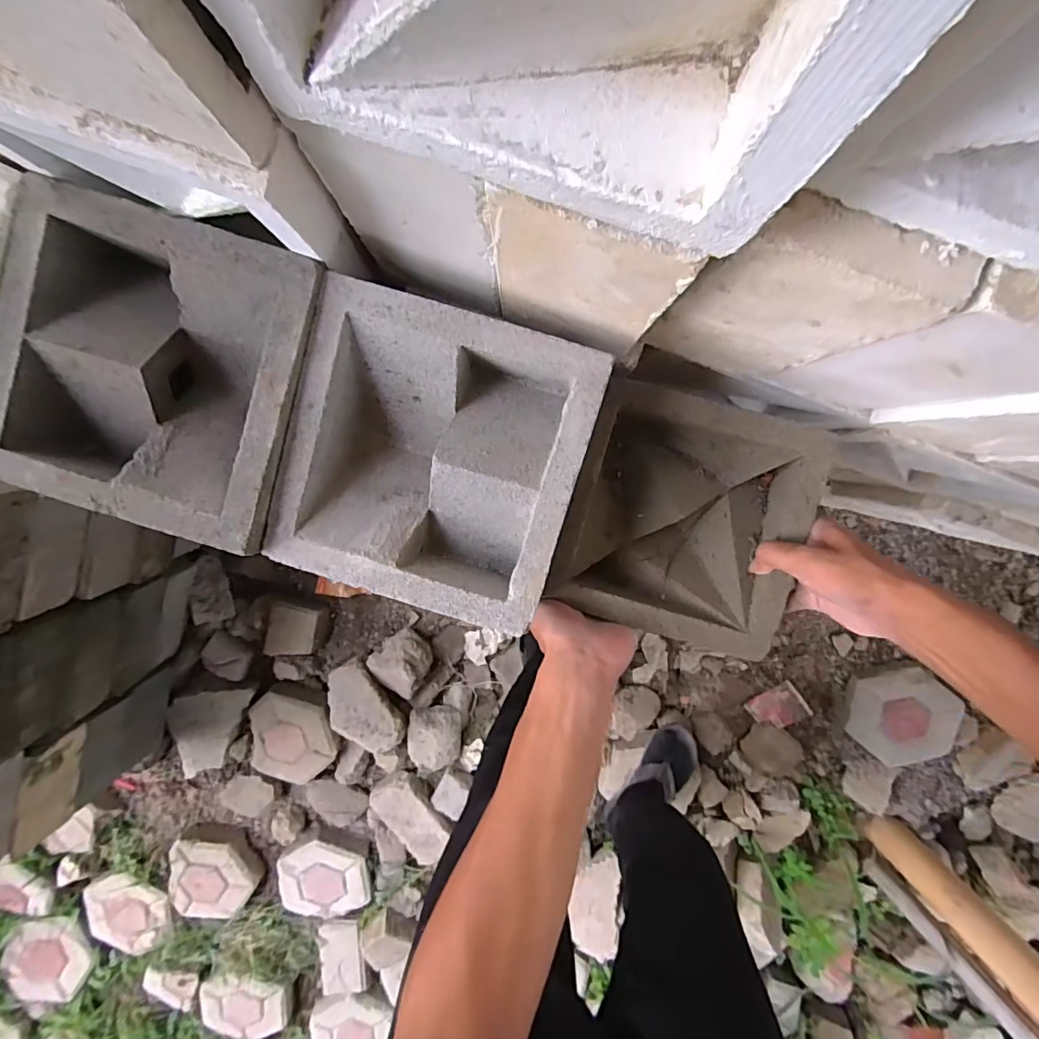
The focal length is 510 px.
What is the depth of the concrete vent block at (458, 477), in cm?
37.1
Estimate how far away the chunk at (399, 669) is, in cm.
105.5
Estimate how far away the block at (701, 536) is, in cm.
44.3
